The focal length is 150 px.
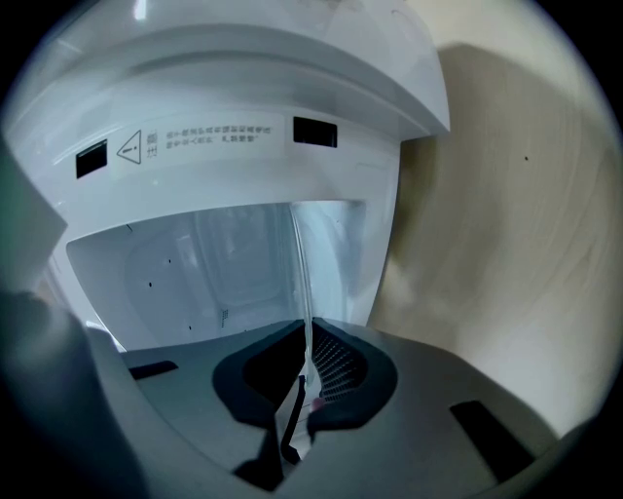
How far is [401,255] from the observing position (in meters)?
0.123

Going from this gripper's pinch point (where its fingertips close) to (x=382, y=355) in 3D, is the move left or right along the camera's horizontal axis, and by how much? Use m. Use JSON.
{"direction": "right", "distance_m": 0.041}

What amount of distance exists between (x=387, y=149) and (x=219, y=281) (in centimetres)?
36.6

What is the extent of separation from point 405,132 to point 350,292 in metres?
0.121

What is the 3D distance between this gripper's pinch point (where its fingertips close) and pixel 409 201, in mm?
130

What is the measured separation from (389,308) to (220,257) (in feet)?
1.039

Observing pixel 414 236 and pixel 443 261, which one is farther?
pixel 414 236

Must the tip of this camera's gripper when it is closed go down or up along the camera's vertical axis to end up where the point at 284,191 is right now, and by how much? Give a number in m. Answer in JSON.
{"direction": "up", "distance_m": 0.078}

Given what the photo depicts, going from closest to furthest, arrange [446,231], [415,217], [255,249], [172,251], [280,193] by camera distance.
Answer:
[280,193] < [446,231] < [415,217] < [172,251] < [255,249]

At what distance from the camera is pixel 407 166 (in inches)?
3.96

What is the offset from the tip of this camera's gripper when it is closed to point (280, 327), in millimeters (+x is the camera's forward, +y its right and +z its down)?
(-19, -11, -1)

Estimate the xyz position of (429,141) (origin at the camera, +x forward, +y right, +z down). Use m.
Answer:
(0.078, 0.091, -0.080)

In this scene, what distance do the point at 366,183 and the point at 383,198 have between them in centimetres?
1.9

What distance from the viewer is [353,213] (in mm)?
99

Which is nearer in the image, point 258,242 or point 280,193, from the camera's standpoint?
point 280,193

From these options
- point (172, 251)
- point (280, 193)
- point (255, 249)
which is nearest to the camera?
point (280, 193)

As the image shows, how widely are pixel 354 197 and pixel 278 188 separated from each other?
0.146 ft

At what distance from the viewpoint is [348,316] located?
134 mm

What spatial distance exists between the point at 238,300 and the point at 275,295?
95 mm

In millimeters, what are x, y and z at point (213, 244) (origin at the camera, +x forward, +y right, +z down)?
(271, -196, -7)

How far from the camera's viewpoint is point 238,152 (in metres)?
0.048

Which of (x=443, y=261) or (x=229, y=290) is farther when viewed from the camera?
(x=229, y=290)

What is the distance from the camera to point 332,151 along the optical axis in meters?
0.063

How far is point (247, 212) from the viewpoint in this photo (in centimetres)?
27.9

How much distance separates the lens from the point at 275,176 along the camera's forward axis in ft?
0.191

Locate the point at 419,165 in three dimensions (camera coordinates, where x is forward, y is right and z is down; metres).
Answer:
(0.092, 0.087, -0.065)

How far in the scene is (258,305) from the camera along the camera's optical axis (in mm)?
353
